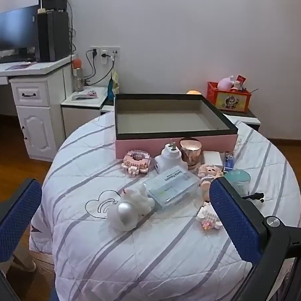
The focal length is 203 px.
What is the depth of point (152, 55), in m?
1.555
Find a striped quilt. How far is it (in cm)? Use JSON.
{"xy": [128, 249], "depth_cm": 23.4}
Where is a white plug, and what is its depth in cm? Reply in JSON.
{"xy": [169, 158], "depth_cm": 36.5}
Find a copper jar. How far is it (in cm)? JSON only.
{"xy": [191, 150], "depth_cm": 37.3}
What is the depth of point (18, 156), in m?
1.536
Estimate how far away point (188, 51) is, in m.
1.496
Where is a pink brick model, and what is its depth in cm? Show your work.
Pixel: (135, 162)
Edge pixels: (123, 159), (150, 166)
Span in the image = sqrt((150 - 123)^2 + (166 - 159)^2) = 28 px
True span ≈ 5.3 cm
Distance = focal length * true span / span in the image = 203 * 5.3 / 28 = 38.4 cm
